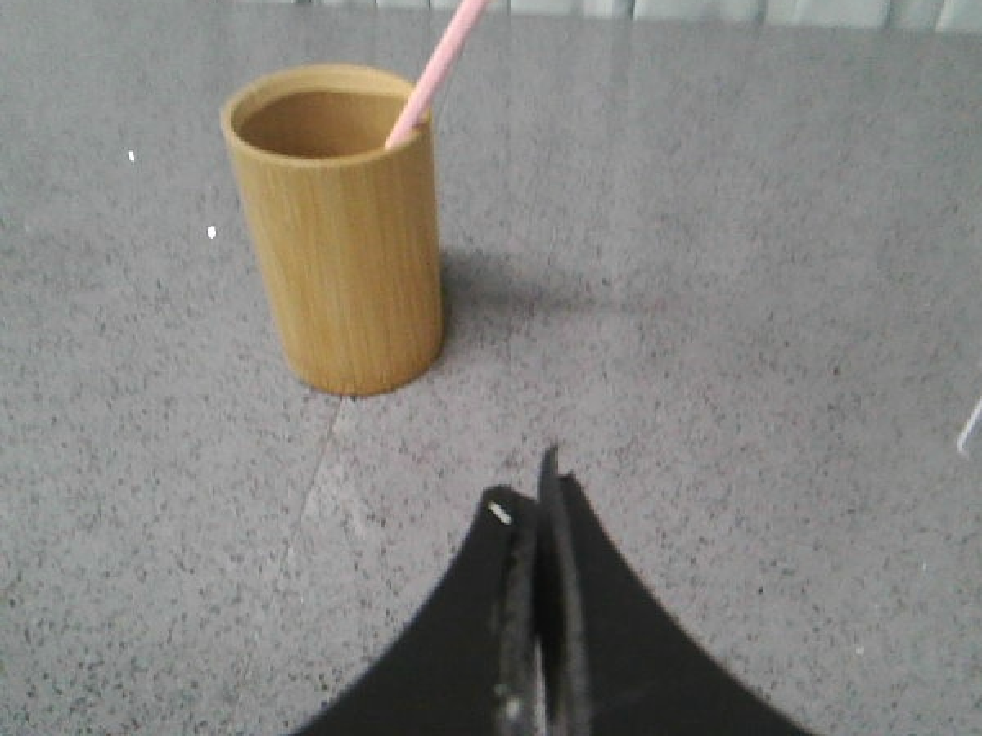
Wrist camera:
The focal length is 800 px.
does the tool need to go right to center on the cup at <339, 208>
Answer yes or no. No.
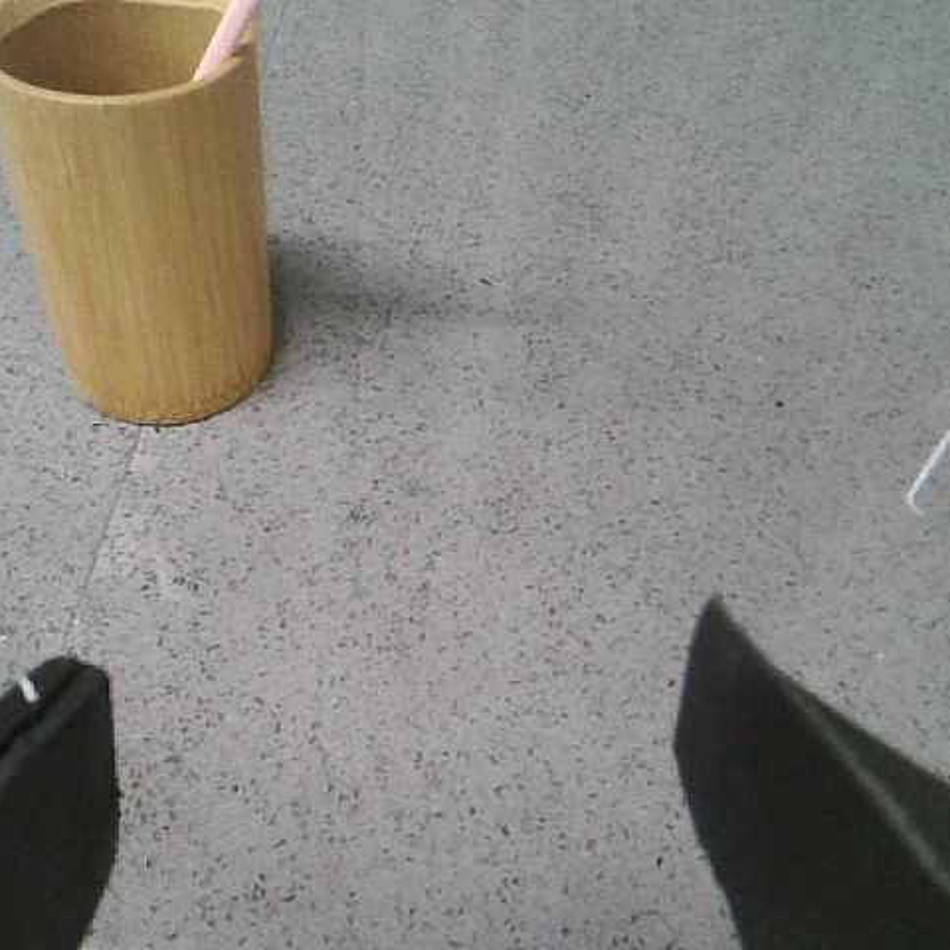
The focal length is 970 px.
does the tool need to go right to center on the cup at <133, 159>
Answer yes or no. No.
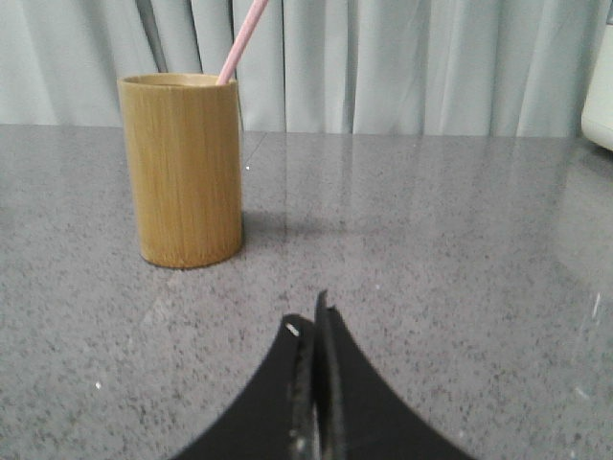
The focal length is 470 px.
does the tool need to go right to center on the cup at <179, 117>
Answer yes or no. No.
